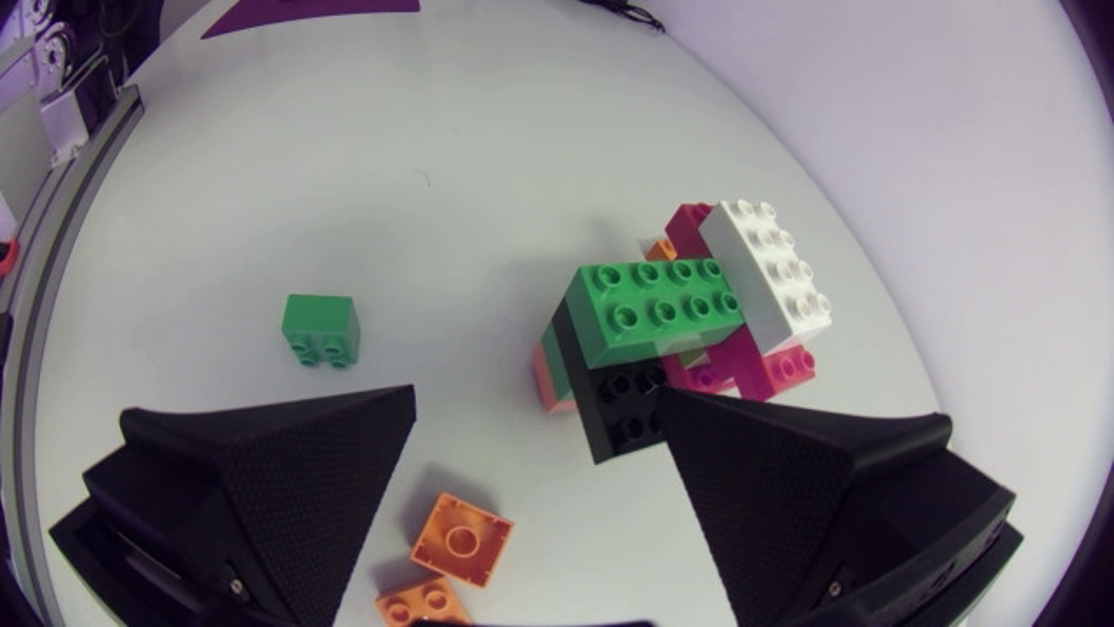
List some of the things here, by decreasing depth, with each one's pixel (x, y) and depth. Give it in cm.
- orange toy brick: [662, 249], 25.4 cm
- orange toy brick: [550, 403], 17.6 cm
- green toy brick: [563, 391], 16.2 cm
- green toy brick: [317, 328], 14.7 cm
- black toy brick: [615, 404], 13.2 cm
- orange toy brick: [463, 540], 13.1 cm
- green toy brick: [632, 312], 12.5 cm
- white toy brick: [782, 307], 12.3 cm
- orange toy brick: [434, 600], 11.3 cm

